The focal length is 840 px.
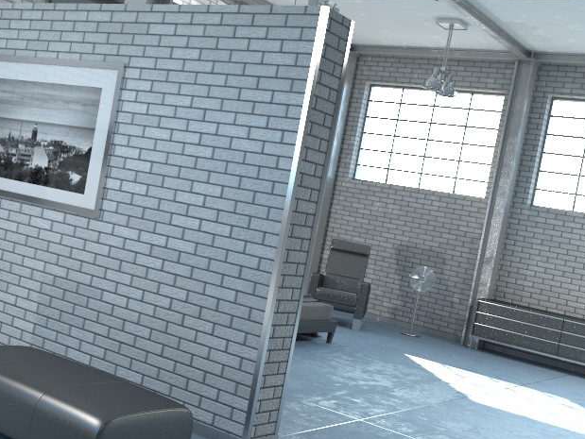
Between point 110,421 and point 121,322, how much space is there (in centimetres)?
160

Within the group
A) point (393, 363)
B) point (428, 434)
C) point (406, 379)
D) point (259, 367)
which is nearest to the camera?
point (259, 367)

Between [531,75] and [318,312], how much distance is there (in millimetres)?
4619

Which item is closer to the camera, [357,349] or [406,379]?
[406,379]

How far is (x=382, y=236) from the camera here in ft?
40.9

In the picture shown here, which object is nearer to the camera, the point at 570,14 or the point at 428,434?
the point at 428,434

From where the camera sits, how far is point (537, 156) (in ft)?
37.2

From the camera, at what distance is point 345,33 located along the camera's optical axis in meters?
4.79

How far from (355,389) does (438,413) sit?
732 millimetres

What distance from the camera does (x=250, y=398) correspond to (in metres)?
4.62

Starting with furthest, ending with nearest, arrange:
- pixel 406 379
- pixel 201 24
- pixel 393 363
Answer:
pixel 393 363 → pixel 406 379 → pixel 201 24

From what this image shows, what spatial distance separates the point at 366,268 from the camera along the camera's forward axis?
1148 centimetres

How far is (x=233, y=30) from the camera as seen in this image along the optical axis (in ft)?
16.2

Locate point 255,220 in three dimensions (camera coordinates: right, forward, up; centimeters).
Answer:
(-21, 472, -1)

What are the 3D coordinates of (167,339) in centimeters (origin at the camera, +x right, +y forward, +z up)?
(-75, 500, -72)

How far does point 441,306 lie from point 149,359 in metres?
7.41

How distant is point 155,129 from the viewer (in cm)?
521

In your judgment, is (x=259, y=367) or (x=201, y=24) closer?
(x=259, y=367)

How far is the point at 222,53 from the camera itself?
497 cm

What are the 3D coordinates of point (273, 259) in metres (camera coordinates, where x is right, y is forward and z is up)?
(-0.11, 4.63, -0.22)

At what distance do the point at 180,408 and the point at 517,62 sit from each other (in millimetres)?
8573

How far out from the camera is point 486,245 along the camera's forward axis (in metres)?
11.4

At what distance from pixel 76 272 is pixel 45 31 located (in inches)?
68.5
